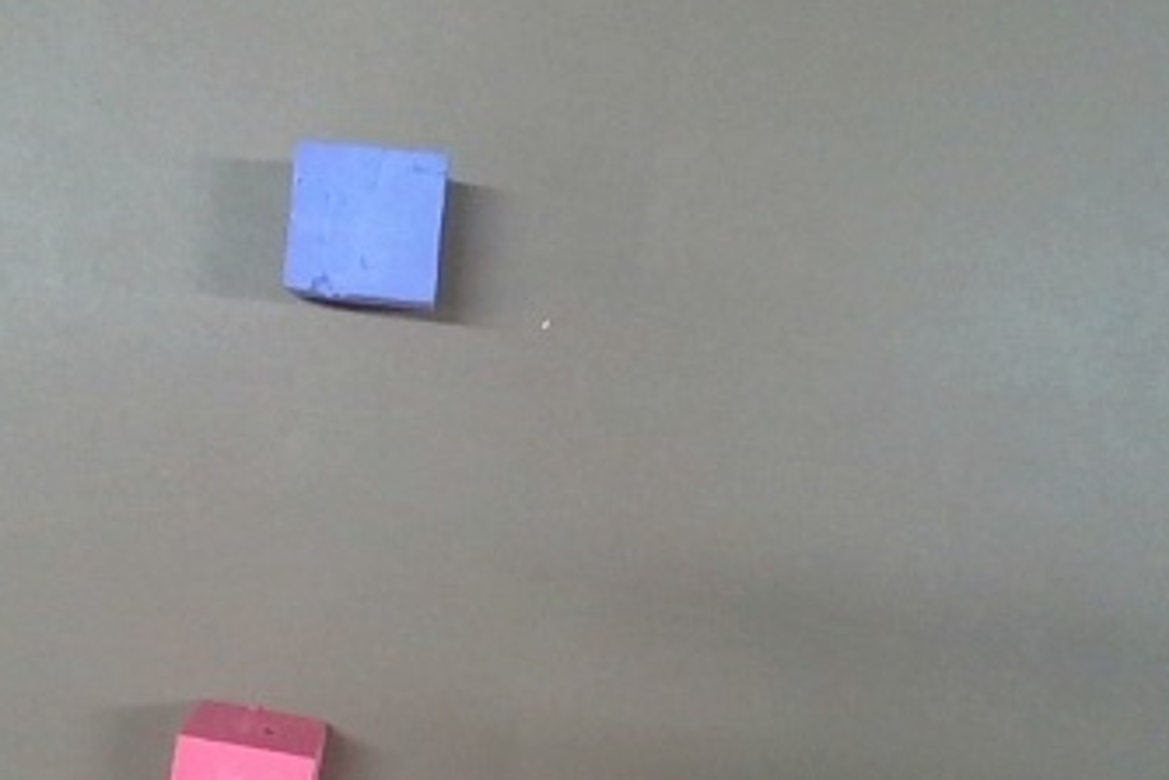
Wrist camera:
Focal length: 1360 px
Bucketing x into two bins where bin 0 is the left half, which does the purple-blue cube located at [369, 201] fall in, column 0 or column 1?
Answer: column 0
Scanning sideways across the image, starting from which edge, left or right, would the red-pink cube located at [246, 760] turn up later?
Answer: right
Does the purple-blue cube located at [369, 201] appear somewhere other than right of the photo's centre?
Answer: yes
